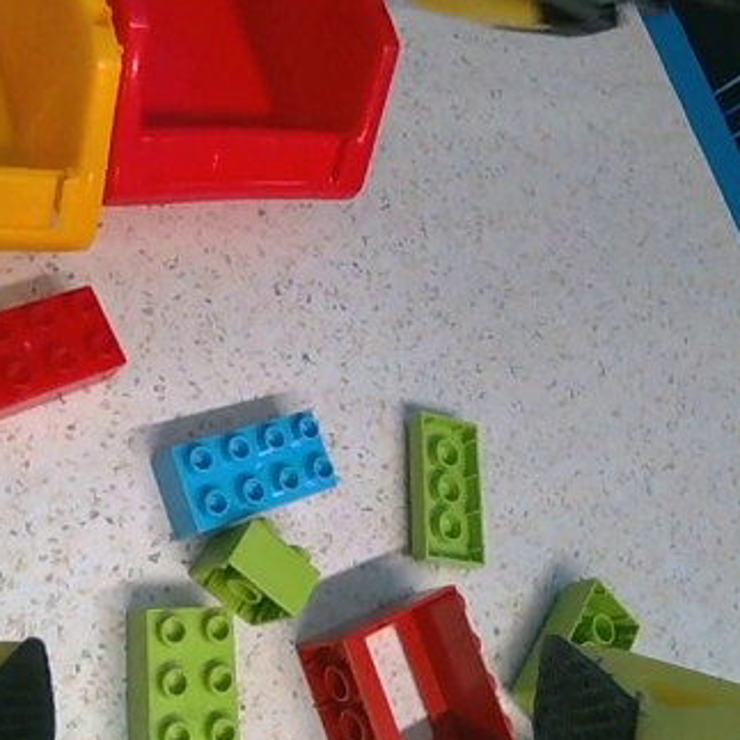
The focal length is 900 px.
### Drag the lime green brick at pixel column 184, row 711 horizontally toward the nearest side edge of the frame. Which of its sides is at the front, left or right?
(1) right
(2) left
2

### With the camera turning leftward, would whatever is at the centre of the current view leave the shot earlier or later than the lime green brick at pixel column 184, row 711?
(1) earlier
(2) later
1

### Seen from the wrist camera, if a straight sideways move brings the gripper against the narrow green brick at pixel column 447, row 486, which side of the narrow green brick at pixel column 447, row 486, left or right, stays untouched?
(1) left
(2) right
2

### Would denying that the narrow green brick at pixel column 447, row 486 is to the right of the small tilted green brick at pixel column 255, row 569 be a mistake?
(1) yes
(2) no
1

